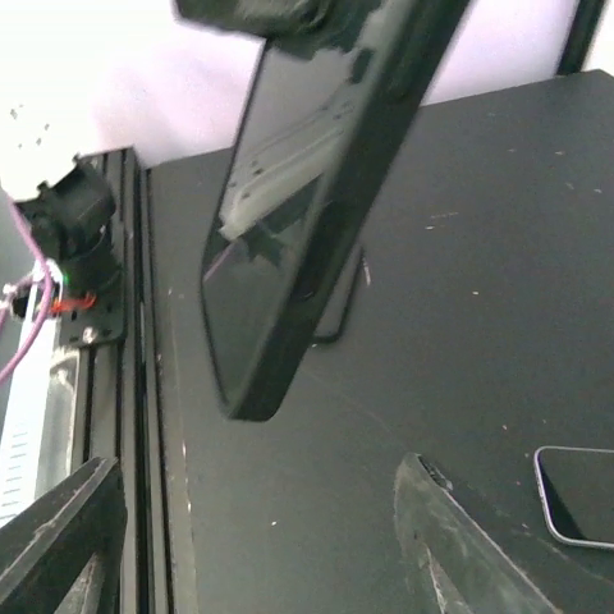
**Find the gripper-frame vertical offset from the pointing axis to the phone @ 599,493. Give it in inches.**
Shift 8.1 in down.

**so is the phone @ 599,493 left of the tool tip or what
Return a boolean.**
false

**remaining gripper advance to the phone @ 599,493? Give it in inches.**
That'd be 7.8 in.

